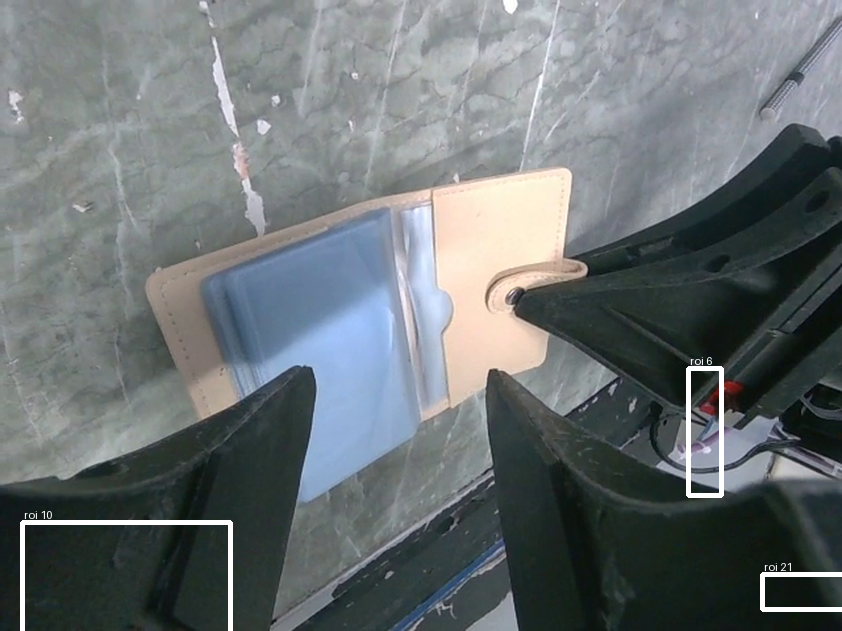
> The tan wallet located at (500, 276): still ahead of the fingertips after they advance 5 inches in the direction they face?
nope
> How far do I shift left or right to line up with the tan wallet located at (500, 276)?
right: 1.3 inches
